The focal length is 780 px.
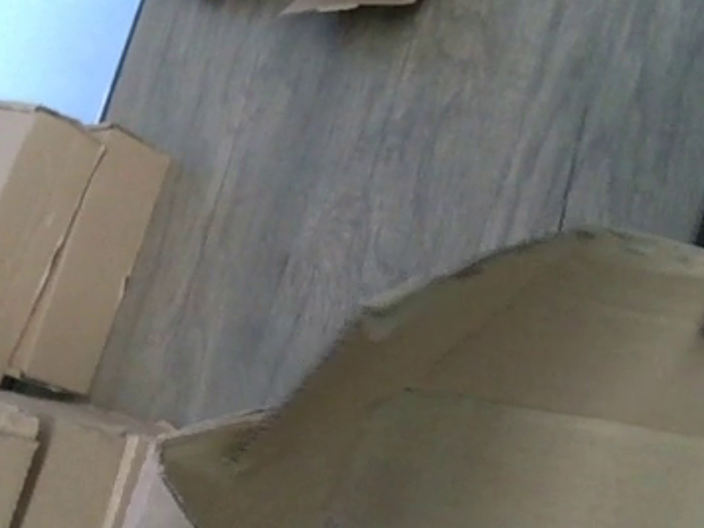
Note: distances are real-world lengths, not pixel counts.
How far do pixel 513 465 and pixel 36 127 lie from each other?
1.374 feet

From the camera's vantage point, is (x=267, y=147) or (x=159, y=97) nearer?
(x=267, y=147)

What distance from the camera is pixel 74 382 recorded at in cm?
50.0

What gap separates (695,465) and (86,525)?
286 mm

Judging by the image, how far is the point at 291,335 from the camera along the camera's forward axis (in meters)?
0.424

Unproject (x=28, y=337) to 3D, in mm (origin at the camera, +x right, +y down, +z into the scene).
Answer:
(-211, 47, 482)

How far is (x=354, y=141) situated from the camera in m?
0.452

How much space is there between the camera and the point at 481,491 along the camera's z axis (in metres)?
0.144

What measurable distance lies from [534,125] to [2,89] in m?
0.422

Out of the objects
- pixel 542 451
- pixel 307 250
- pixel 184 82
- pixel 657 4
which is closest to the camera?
pixel 542 451

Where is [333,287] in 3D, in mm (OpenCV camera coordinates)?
(-11, 13, 420)

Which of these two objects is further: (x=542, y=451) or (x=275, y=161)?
(x=275, y=161)

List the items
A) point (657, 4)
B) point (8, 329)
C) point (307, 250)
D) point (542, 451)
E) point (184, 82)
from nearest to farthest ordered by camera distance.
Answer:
point (542, 451), point (657, 4), point (307, 250), point (8, 329), point (184, 82)

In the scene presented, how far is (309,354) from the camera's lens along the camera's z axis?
41.3 cm

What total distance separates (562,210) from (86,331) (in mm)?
315

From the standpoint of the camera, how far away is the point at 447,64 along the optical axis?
433 mm

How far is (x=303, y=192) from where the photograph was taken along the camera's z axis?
46.0 cm

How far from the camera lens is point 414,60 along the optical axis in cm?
44.9

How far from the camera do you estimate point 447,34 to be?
44.1 cm

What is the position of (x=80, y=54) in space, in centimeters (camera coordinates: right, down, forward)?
(-23.1, -17.9, 64.8)

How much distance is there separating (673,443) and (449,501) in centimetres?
4.8

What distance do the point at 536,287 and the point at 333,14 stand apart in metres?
0.432
